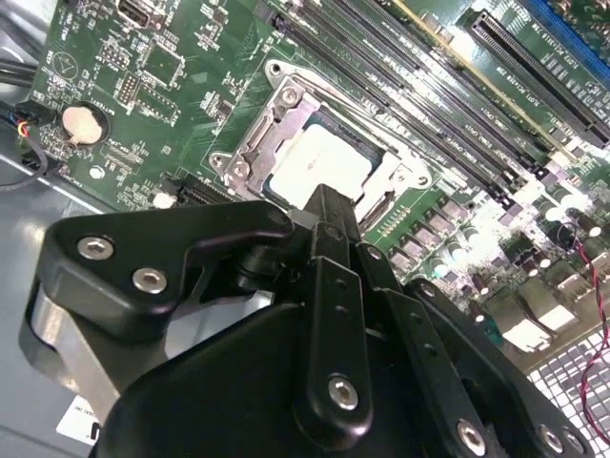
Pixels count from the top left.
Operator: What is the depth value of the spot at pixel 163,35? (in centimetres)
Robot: Approximately 17 centimetres.
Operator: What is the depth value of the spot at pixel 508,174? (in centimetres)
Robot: Approximately 19 centimetres.
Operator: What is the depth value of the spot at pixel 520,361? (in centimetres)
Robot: Approximately 23 centimetres.
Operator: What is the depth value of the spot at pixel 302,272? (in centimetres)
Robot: Approximately 11 centimetres.
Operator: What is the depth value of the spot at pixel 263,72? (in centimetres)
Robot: Approximately 18 centimetres.
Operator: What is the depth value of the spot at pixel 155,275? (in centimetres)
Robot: Approximately 7 centimetres.
